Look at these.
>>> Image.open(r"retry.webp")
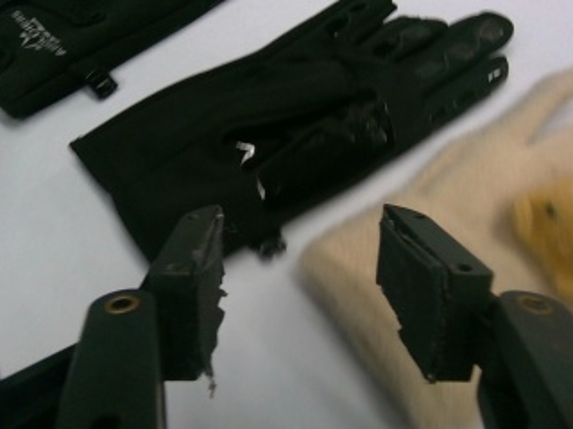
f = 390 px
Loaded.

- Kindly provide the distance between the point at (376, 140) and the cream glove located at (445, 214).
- 46 mm.
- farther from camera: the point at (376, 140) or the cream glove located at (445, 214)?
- The point at (376, 140).
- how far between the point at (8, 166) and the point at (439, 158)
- 200 mm.
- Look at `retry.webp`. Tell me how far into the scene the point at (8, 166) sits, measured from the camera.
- 182 mm.
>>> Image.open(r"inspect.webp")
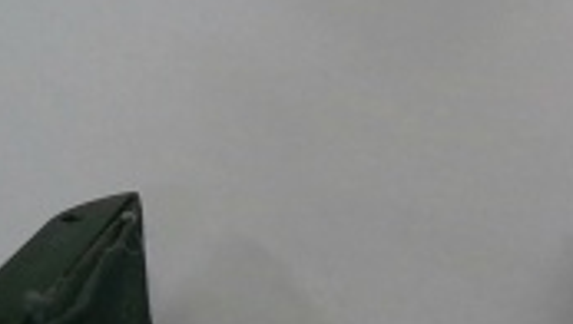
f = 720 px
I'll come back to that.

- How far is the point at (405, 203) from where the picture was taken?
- 119 mm.
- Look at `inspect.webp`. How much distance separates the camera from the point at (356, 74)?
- 133 mm.
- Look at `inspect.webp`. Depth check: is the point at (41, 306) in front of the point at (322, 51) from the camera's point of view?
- Yes.
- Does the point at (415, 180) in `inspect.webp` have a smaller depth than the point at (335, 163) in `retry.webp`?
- Yes.
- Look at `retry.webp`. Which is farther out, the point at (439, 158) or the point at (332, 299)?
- The point at (439, 158).
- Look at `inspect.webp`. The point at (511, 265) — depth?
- 112 mm.
